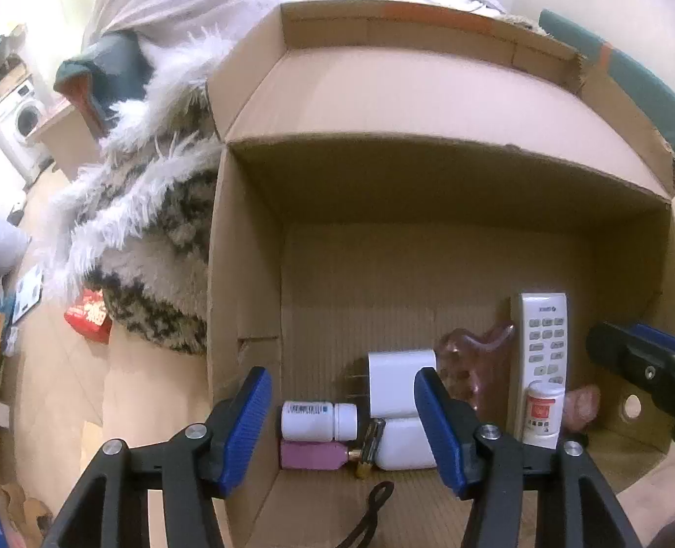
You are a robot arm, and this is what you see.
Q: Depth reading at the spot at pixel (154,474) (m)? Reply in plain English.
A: Its depth is about 0.056m.
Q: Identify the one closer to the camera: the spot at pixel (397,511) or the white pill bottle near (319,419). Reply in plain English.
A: Should be the spot at pixel (397,511).
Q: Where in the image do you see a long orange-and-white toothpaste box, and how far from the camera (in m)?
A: The camera can't see the long orange-and-white toothpaste box from here.
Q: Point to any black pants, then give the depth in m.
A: I don't see any black pants in this image.
